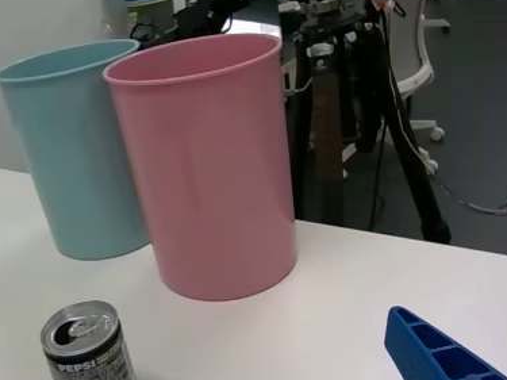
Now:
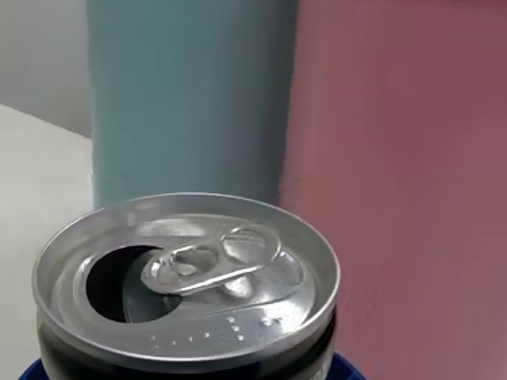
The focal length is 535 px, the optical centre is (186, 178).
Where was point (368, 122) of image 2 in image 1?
[148, 150]
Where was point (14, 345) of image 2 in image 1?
[12, 313]
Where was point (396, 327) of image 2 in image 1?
[200, 248]
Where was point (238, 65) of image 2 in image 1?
[99, 124]
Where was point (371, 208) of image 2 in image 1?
[165, 191]
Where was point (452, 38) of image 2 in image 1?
[163, 107]
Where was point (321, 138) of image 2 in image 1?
[135, 161]
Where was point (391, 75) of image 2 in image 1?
[148, 127]
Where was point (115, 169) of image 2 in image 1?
[50, 198]
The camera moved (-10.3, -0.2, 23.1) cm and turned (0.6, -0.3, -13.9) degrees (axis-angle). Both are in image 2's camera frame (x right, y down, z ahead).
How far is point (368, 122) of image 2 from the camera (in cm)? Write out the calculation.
Same point in image 1: (148, 150)
Lens distortion: small
Corrected for the turn = (148, 150) rotated by (-0.6, 0.3, 13.9) degrees = (158, 148)
Shift in x = 158 - 368 = -210 px
Pixels from centre = 158 - 186 = -28 px
Depth = (focal length * move right - pixels from centre * move ahead) / shift = (535 * (-10.3) - (-28) * 23.1) / (-210) = (-5510.5 - (-646.8)) / (-210) = -4863.7 / (-210) = 23.2 cm
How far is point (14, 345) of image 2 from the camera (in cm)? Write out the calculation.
Same point in image 1: (12, 313)
Lens distortion: small
Corrected for the turn = (12, 313) rotated by (-0.6, 0.3, 13.9) degrees = (-13, 273)
Shift in y = 273 - 345 = -72 px
Pixels from centre = 273 - 178 = 95 px
Depth = (focal length * move down - pixels from centre * move ahead) / shift = (535 * (-0.2) - 95 * 23.1) / (-72) = (-107 - 2194.5) / (-72) = -2301.5 / (-72) = 32.0 cm
